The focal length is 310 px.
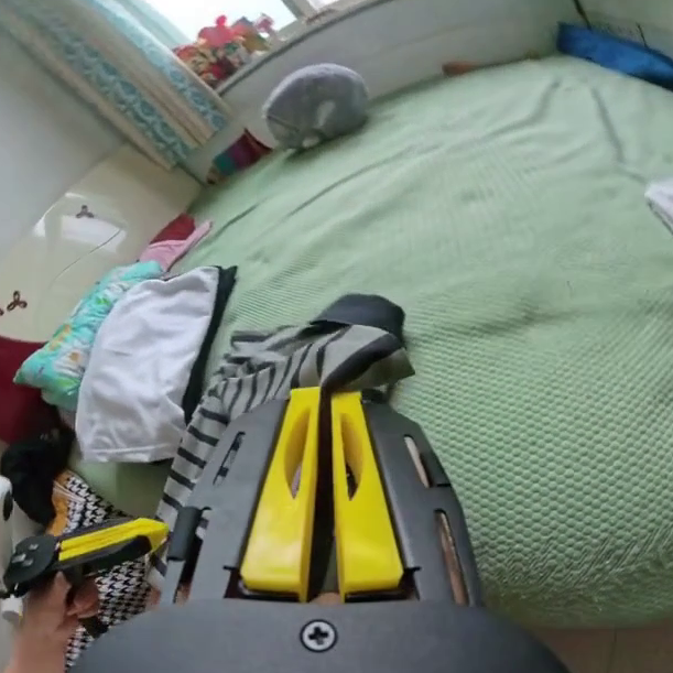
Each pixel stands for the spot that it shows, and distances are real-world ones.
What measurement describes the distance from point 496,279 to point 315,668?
33.2cm

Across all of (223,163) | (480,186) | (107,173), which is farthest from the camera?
(223,163)

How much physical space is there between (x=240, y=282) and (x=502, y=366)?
1.700 feet

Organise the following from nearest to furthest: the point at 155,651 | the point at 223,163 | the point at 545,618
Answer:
1. the point at 155,651
2. the point at 545,618
3. the point at 223,163

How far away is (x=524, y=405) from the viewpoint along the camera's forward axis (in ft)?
0.686

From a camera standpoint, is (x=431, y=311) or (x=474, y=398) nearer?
(x=474, y=398)

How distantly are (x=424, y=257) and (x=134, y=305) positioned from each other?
51.5cm

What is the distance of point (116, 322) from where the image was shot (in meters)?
0.506

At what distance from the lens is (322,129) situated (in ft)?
3.285

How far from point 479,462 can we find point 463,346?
0.110 meters

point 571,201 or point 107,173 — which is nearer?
point 571,201

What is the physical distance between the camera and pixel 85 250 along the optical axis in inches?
40.37

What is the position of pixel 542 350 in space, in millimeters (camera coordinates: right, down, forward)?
(175, 5, 231)

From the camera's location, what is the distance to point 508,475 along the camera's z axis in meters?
0.186

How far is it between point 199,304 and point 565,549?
1.921ft

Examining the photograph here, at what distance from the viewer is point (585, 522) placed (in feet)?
0.458

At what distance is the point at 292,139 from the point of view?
3.531 ft

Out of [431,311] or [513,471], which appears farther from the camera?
[431,311]

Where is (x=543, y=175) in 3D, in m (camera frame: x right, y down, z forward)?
(0.279, -0.236, 0.349)

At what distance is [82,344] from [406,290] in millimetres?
805

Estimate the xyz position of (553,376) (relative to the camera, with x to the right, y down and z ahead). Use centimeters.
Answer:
(17.5, 2.4, 21.2)

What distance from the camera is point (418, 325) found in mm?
314

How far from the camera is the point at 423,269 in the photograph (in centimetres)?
36.2
